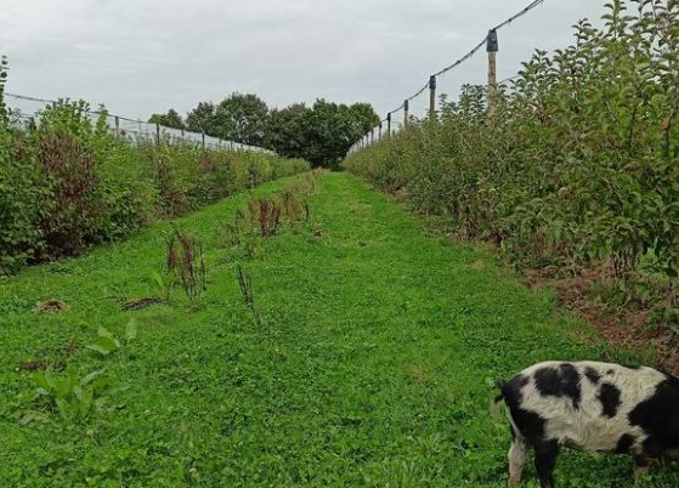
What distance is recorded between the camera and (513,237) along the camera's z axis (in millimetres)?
7600

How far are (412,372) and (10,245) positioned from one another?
24.1 ft

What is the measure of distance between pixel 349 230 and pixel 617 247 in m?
9.15

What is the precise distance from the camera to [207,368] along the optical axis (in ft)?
17.4

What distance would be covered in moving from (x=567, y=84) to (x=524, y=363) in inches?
91.9

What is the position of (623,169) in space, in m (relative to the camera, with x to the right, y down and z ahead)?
(1.76, -0.46, 4.05)

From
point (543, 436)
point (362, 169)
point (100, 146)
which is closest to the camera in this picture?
point (543, 436)

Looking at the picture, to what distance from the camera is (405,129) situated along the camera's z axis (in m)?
21.4

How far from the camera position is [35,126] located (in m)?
11.4

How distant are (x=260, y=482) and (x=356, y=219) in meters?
11.6

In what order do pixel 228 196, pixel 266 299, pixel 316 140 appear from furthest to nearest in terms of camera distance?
pixel 316 140
pixel 228 196
pixel 266 299

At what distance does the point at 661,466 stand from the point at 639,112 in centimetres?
213

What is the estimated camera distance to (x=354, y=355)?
556 centimetres

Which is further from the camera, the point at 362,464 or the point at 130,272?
the point at 130,272

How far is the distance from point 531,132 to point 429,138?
7.68 meters

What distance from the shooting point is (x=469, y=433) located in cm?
398

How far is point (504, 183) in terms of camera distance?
781cm

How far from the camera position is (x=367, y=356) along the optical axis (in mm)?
5510

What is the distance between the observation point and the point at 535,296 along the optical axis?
23.2 ft

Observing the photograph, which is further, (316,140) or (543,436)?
(316,140)

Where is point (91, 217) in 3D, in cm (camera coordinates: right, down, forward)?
(-418, -44, 1146)

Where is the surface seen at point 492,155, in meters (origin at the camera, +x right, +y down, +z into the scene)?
(2.08, -1.19, 8.96)
